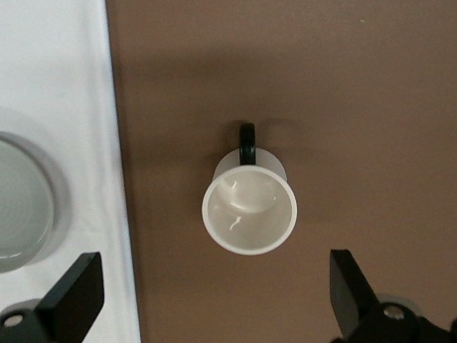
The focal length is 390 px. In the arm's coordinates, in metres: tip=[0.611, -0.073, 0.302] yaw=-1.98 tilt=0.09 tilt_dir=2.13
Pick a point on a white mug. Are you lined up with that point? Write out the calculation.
White mug: at (249, 210)
Going straight down, the gripper lands at: (242, 122)
Gap right in the image ≈ 0.007 m
Gap up in the image ≈ -0.112 m
Image right, in the arm's axes = (cos(yaw), sin(yaw)) = (cos(-1.98), sin(-1.98)) = (-0.398, -0.917)
Image up, in the arm's axes = (-sin(yaw), cos(yaw)) = (0.917, -0.398)
Move = gap right · image right + gap up · image up = 0.007 · (-0.398, -0.917) + (-0.112) · (0.917, -0.398) = (-0.105, 0.038) m
Goal = tip + move = (0.611, -0.073) + (-0.105, 0.038) = (0.506, -0.035) m
Distance to move = √((-0.105)² + 0.038²) = 0.112 m
Lined up (within 0.02 m)? 0.112 ≥ 0.02, so no
